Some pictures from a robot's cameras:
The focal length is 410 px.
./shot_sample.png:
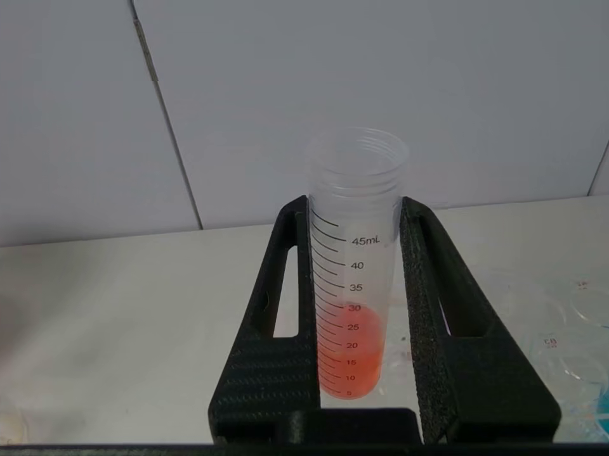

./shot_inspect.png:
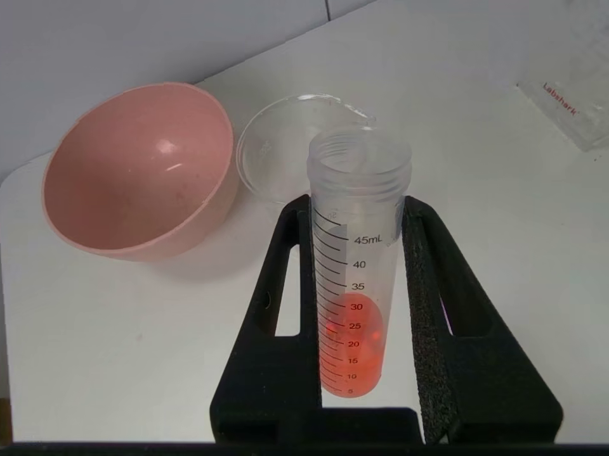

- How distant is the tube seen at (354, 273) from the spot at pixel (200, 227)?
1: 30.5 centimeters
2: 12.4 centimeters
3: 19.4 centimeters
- 3
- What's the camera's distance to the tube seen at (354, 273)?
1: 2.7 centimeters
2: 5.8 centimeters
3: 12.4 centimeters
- 3
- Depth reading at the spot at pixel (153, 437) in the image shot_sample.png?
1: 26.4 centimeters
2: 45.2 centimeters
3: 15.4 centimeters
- 1
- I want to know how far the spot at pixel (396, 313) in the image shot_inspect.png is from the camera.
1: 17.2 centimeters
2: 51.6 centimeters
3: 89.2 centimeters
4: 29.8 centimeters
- 4
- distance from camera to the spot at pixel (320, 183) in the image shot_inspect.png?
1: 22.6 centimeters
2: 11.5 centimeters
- 2
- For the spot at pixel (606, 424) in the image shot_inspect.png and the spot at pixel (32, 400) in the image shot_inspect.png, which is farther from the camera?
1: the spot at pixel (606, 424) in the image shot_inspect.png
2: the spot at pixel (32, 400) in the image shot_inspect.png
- 2
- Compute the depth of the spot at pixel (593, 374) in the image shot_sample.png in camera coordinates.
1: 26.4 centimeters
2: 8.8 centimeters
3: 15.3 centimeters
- 1
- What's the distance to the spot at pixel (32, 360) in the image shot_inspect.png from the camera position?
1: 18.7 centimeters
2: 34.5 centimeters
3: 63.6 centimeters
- 2
